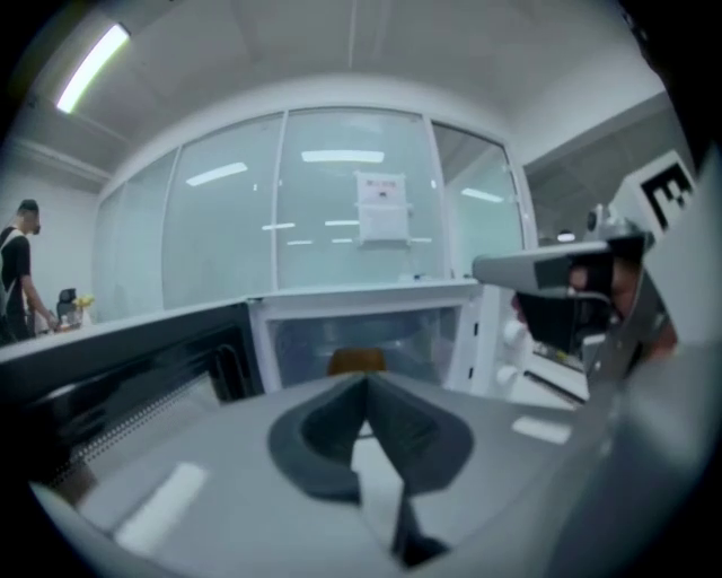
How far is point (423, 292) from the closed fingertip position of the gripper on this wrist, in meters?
0.14

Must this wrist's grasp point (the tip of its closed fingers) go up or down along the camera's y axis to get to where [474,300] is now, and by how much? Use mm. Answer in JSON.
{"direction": "up", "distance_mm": 38}

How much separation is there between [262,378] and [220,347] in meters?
0.09

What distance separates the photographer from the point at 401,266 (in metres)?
1.00

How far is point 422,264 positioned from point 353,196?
0.59 meters

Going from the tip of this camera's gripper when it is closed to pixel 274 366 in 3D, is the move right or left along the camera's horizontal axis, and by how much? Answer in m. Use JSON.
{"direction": "left", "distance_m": 0.127}

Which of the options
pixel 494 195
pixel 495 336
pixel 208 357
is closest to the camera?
pixel 208 357

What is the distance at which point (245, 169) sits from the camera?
0.87 m

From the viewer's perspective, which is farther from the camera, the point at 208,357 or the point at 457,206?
the point at 457,206

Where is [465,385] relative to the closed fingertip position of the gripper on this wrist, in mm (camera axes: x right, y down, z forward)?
(168, 109, 132)

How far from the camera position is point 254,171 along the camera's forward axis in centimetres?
87.4

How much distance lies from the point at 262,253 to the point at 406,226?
2.902ft

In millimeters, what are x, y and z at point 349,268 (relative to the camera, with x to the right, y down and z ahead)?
(-74, -129, 973)

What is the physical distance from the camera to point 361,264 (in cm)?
97.9

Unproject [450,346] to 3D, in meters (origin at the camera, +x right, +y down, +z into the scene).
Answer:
(0.144, 0.091, 0.252)

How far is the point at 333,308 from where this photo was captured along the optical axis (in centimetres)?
20.4

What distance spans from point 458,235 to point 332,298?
174.8cm

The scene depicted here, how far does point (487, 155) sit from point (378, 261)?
1.60 meters

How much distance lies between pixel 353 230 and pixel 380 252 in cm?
20.3

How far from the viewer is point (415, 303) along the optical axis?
0.22m

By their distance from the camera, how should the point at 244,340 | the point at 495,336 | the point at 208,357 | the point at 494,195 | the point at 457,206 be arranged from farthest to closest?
the point at 457,206 > the point at 494,195 > the point at 495,336 > the point at 244,340 > the point at 208,357

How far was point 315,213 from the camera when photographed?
3.058 ft

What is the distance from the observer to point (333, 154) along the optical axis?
0.92 meters

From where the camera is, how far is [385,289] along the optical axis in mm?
208

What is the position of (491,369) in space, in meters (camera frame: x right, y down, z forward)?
(0.204, 0.125, 0.217)

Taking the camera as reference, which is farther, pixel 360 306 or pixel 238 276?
pixel 238 276

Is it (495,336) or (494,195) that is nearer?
(495,336)
